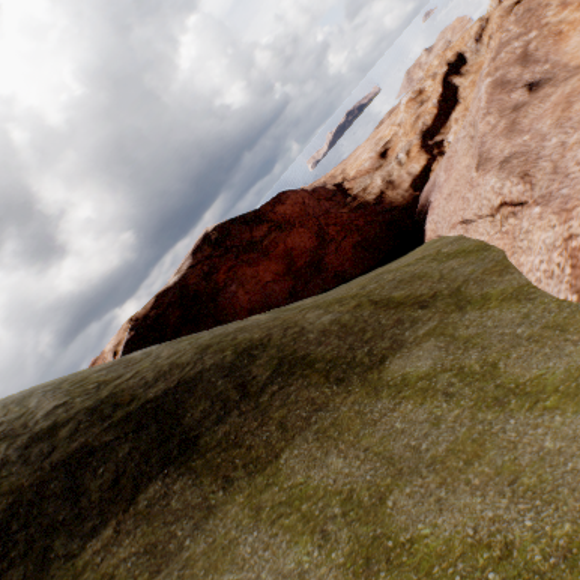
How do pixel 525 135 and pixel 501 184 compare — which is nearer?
pixel 501 184

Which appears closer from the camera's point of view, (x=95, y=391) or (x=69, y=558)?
(x=69, y=558)

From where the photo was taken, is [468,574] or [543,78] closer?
[468,574]

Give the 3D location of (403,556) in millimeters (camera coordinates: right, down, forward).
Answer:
(1396, 3177, 6218)

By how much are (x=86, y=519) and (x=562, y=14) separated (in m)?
28.3

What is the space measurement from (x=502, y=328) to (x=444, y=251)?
22.5 feet

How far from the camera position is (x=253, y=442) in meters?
10.6

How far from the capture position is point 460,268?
45.8ft

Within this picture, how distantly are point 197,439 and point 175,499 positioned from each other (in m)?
1.48

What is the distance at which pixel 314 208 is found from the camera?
106 feet

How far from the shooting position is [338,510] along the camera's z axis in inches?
307

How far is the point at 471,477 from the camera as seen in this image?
673 centimetres

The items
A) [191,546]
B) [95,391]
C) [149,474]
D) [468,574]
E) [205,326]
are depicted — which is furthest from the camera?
[205,326]

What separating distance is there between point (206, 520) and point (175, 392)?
432 cm

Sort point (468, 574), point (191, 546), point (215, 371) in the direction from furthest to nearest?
point (215, 371), point (191, 546), point (468, 574)

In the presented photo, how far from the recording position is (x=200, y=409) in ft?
40.2

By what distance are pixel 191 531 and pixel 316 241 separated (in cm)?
2168

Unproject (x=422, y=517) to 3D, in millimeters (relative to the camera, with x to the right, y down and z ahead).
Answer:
(1750, 2907, 6596)

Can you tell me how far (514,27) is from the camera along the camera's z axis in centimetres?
2602

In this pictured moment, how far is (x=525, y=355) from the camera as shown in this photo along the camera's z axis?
8393 mm

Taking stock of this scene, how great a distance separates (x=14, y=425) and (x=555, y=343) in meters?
13.8

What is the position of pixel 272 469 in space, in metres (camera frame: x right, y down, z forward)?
(-0.30, 3.36, 9.73)

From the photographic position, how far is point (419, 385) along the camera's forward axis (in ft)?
31.6
